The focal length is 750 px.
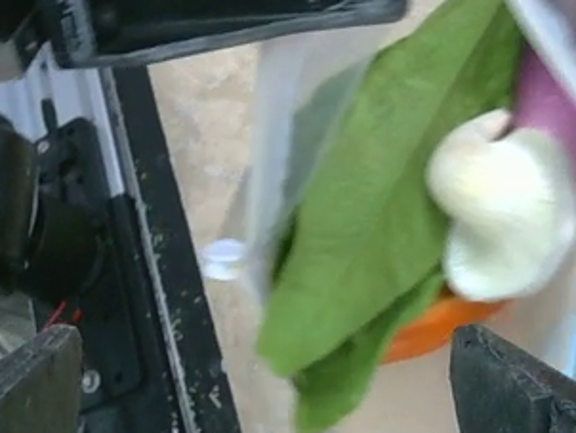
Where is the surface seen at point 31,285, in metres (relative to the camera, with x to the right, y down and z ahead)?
(-0.151, 0.041, 0.436)

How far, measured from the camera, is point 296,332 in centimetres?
22.9

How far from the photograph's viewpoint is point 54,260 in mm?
435

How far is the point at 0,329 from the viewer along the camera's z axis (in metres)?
0.500

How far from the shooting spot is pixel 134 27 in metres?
0.180

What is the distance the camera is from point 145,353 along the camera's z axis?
444mm

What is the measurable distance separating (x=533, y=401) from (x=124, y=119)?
0.452m

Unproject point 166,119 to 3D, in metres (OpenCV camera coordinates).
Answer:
(-0.081, -0.064, 0.503)

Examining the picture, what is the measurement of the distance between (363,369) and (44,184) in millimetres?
342

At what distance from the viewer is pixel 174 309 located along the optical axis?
45.4cm

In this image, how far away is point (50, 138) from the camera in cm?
52.5

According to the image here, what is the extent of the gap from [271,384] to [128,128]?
0.689 ft

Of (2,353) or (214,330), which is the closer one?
(214,330)

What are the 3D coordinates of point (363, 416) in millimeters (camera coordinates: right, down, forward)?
(39, 104, 384)

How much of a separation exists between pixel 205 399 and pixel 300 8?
0.291 metres

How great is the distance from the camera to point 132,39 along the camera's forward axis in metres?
0.179

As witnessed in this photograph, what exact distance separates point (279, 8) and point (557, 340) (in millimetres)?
243

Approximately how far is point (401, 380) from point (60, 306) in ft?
0.731

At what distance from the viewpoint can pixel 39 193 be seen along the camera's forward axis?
435 millimetres
